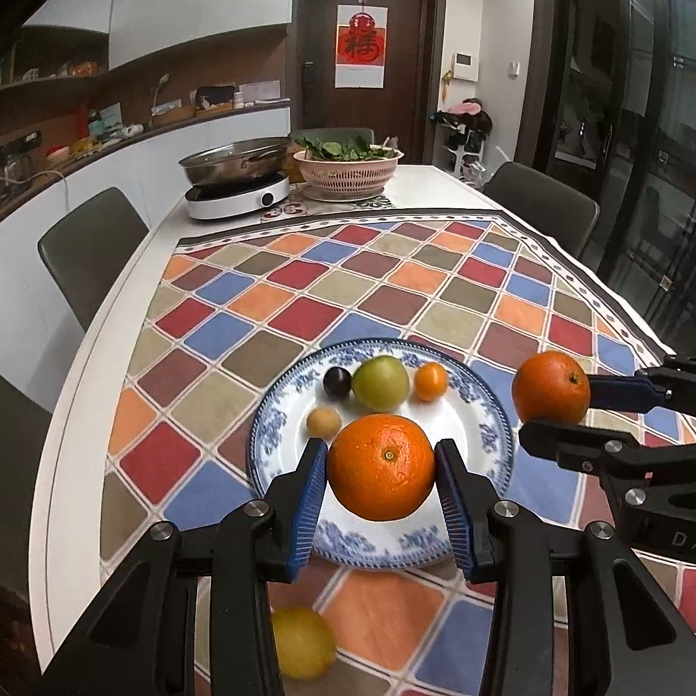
- Is the orange at pixel (380, 466) narrower than a width of 2 centimetres? Answer yes or no.
= No
- How does the orange at pixel (380, 466) compare with the plate at pixel (288, 434) in distance from the camera? Answer closer or farther.
= closer
